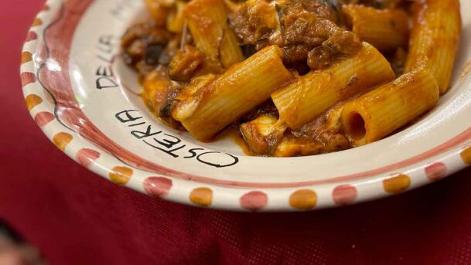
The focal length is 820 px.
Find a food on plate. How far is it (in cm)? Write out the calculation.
Position in the image: (291, 49)
Endpoints: (121, 42), (453, 56)
Apparent size = √((453 − 121)² + (56 − 42)²) = 332 px
Real size ≈ 15.2 cm
Depth = focal length × real size ÷ apparent size = 820 × 15.2 ÷ 332 = 37.5 cm
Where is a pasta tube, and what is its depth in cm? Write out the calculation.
Position in the image: (330, 86)
Endpoints: (279, 110), (384, 59)
Apparent size = √((384 − 279)² + (110 − 59)²) = 117 px
Real size ≈ 5.0 cm
Depth = focal length × real size ÷ apparent size = 820 × 5.0 ÷ 117 = 35.0 cm
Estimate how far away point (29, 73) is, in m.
0.35
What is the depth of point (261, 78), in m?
0.35
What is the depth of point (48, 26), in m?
0.39
